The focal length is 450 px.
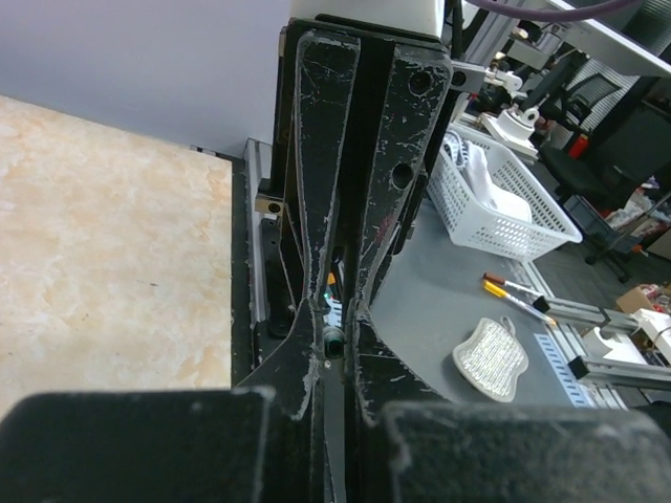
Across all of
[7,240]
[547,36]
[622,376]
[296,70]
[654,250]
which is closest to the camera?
[296,70]

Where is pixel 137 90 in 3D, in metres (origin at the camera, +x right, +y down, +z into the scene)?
(-0.301, -0.245, 0.685)

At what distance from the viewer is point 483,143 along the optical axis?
3.429 ft

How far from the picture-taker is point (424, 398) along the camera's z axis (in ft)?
0.264

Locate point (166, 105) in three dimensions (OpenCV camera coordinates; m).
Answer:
(-0.266, -0.229, 0.708)

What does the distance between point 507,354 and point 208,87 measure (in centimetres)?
59.9

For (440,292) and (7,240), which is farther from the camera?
(440,292)

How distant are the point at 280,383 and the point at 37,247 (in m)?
0.468

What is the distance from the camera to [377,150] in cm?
16.5

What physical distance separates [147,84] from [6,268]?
37.2cm

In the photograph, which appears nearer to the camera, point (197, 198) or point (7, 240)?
point (7, 240)

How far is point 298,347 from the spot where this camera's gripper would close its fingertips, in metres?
0.042

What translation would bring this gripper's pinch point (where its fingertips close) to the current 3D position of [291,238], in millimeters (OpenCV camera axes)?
(-20, -25, 59)

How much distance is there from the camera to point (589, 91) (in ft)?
14.440

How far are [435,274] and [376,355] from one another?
2.158ft

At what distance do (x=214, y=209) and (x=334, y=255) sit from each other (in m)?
0.484

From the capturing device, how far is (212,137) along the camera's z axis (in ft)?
2.493

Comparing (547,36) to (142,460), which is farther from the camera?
(547,36)

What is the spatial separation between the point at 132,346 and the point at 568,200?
13.283ft

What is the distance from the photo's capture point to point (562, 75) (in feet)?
4.277

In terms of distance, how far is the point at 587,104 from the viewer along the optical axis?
4284 millimetres

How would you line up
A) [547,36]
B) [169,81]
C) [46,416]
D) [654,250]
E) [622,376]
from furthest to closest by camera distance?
[654,250] > [547,36] > [622,376] > [169,81] > [46,416]

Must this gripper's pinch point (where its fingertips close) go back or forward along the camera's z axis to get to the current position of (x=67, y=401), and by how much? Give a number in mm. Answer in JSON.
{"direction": "back", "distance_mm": 114}

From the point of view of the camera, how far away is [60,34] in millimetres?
614

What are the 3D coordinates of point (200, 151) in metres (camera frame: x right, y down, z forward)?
(-0.219, -0.162, 0.734)

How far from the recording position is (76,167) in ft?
1.839

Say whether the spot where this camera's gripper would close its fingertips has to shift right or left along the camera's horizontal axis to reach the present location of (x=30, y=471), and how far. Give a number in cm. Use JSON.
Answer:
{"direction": "left", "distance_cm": 2.2}
